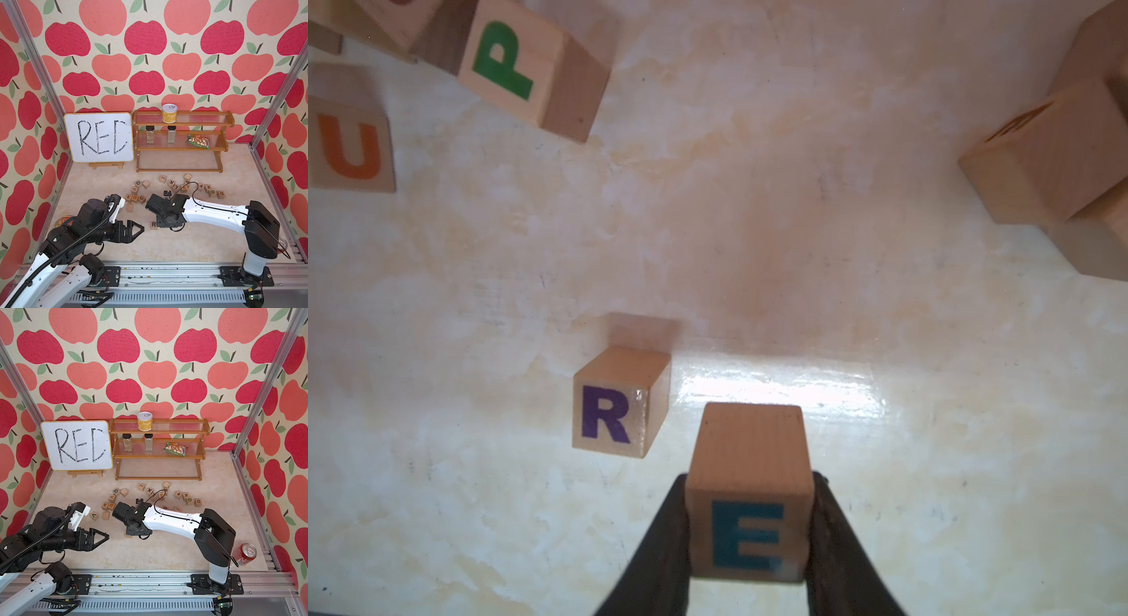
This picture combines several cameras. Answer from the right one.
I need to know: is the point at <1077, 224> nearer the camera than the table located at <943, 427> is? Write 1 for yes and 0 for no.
1
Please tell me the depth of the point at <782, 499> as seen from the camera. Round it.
0.08 m
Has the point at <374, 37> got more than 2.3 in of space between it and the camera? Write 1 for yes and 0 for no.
1
